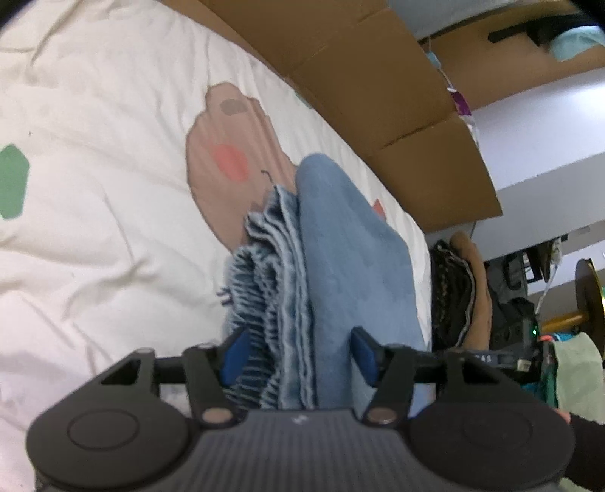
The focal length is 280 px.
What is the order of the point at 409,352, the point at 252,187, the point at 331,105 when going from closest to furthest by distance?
1. the point at 409,352
2. the point at 252,187
3. the point at 331,105

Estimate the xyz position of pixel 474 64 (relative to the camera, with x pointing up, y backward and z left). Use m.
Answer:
(0.507, -0.468, -0.439)

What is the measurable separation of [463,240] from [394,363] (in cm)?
50.3

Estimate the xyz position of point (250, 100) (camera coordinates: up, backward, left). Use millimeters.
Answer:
(171, -252, 52)

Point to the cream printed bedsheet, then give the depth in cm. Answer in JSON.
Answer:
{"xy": [95, 227], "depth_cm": 12.4}

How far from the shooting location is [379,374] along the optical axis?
0.321ft

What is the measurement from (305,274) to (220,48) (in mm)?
280

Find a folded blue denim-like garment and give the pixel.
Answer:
(340,246)

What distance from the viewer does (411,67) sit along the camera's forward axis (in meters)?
0.311

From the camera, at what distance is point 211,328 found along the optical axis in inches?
6.61

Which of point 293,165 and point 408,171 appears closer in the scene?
point 293,165

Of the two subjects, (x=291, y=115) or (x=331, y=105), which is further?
(x=331, y=105)

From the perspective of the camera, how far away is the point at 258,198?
0.226m

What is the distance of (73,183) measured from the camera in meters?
0.115

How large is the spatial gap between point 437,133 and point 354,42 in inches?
7.40

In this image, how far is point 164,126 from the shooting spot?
17.0 cm

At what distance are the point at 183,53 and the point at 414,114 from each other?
0.338 meters

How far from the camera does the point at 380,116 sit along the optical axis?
0.383 meters

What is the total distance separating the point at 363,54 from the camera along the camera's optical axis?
1.026 ft
